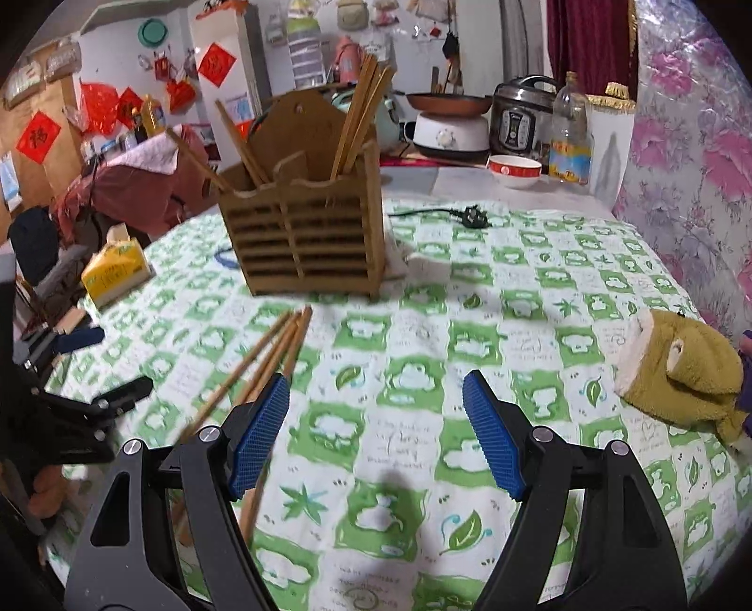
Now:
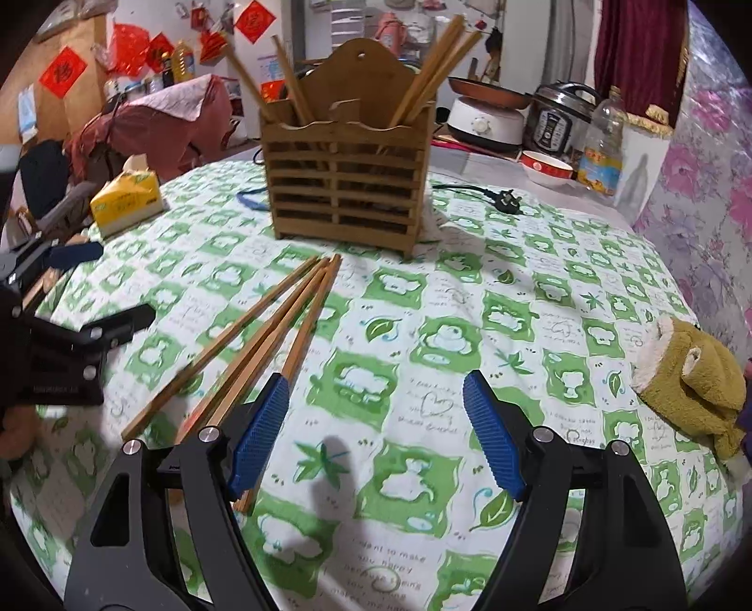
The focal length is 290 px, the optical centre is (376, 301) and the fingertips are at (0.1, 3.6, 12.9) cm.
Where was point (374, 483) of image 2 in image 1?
[350, 517]
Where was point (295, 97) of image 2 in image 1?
[246, 160]
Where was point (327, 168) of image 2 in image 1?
[283, 226]
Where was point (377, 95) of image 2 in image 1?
[322, 143]
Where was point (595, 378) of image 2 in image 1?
[570, 391]
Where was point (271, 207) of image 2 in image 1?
[243, 268]
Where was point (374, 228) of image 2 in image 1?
[337, 276]
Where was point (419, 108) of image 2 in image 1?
[353, 156]
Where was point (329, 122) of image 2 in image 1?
[274, 185]
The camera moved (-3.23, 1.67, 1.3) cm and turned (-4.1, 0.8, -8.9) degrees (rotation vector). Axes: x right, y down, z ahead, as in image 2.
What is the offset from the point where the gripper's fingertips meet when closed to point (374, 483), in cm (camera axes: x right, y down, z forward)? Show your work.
Match in image 1: (350, 517)
Lens distortion: too large to triangulate
Depth by eye ≈ 11.7 cm
Right of the camera ≈ -0.1 cm
Down from the camera ≈ 8.6 cm
Offset = (right, down, depth) − fingertips = (-0.1, 8.6, 11.7) − (0.1, 3.6, 12.9) = (-0.2, 5.0, -1.2) cm
Between the fingers? no
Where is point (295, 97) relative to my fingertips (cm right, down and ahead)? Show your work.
Match in image 1: (246, 160)
Lens distortion: too large to triangulate
Depth by eye ≈ 22.1 cm
Right of the camera ≈ -7.8 cm
Down from the camera ≈ -19.6 cm
Offset = (right, down, depth) − fingertips = (-7.8, -19.6, 22.1) − (0.1, 3.6, 12.9) = (-7.9, -23.2, 9.2) cm
Between the fingers? no
